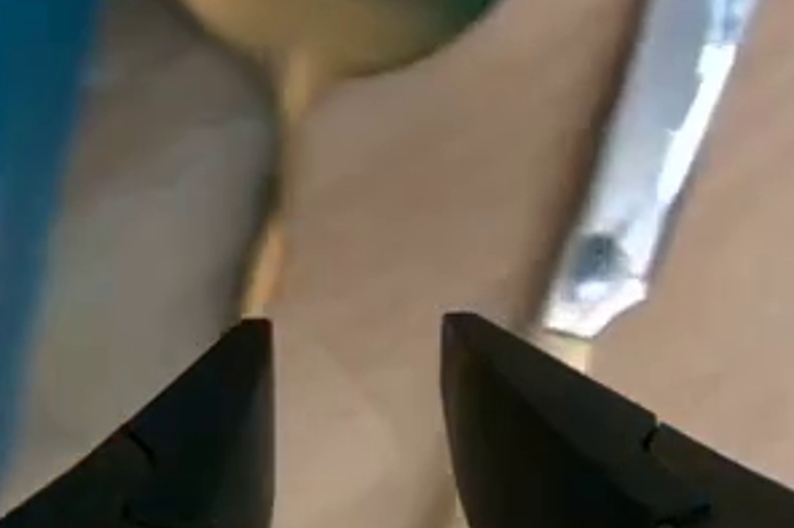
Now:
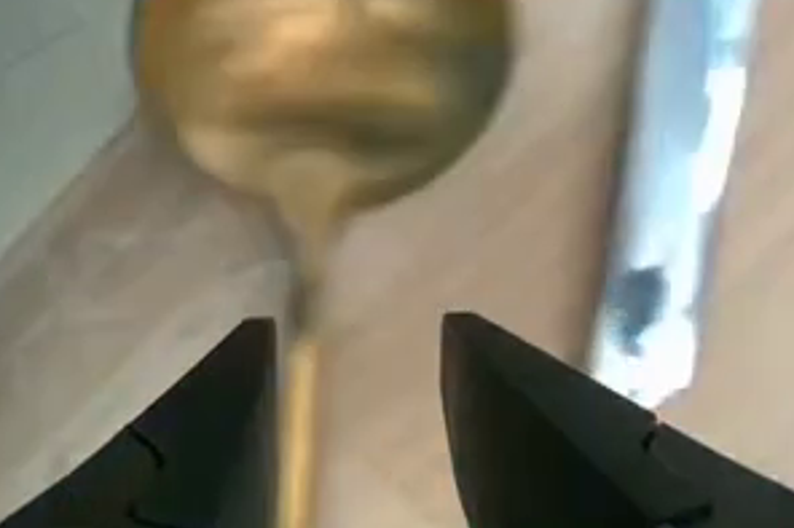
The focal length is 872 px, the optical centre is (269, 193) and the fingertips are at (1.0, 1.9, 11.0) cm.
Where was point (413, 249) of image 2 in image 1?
[396, 128]
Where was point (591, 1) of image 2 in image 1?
out of view
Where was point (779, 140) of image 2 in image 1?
[781, 68]
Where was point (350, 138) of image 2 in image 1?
out of view
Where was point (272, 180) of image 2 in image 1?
[262, 36]
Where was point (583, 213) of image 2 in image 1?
[573, 118]
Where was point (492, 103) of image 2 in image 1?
out of view
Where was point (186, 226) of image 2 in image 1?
[167, 67]
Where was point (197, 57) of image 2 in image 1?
out of view
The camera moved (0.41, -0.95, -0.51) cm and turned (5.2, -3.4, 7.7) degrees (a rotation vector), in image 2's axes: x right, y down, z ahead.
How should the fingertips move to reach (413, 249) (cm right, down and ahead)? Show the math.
Match in image 1: (396, 128)
Lens distortion: small
Without the rotation = (396, 128) rotated by (-5.2, 3.4, -7.7) degrees = (444, 187)
Parallax in y = 187 - 249 = -62 px
Pixels from centre = 187 - 193 = -6 px
Depth = (focal length × move down - pixels from centre × move ahead) / parallax = (872 × (-0.95) - (-6) × (-0.51)) / (-62) = (-828.4 - 3.06) / (-62) = -831.46 / (-62) = 13.4 cm
Right of the camera = (x - centre x) × depth / focal length = (413 - 269) × 13.4 / 872 = 2.2 cm
Down from the camera = (y - centre y) × depth / focal length = (249 - 193) × 13.4 / 872 = 0.9 cm
From the fingertips = (right, down, depth) - fingertips = (2.2, 0.9, 13.4) - (1.0, 1.9, 11.0) = (1.2, -1.0, 2.4) cm
Between the fingers? no
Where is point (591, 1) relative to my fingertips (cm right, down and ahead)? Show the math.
Match in image 1: out of view, so can't triangulate
Estimated depth ≈ 12.0 cm
Right of the camera = (x - centre x) × depth / focal length = (591 - 269) × 12.0 / 872 = 4.4 cm
Down from the camera = (y - centre y) × depth / focal length = (1 - 193) × 12.0 / 872 = -2.6 cm
From the fingertips = (right, down, depth) - fingertips = (4.4, -2.6, 12.0) - (1.0, 1.9, 11.0) = (3.4, -4.5, 1.0) cm
Between the fingers? no
